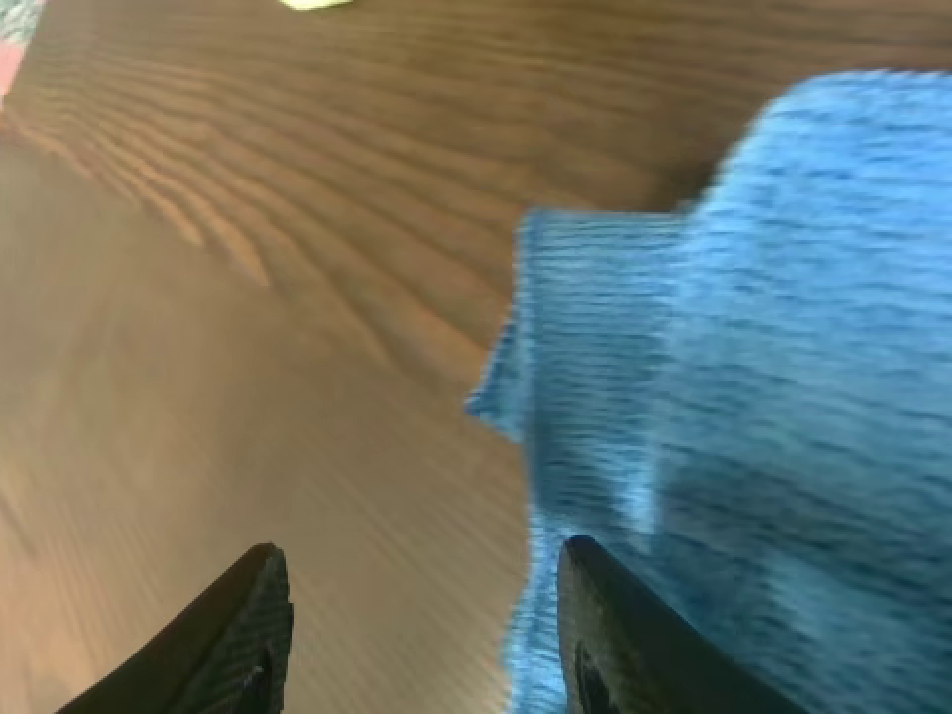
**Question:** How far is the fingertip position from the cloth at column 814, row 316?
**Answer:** 72 mm

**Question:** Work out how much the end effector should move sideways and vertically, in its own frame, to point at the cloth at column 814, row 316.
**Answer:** 60 mm right, 37 mm up

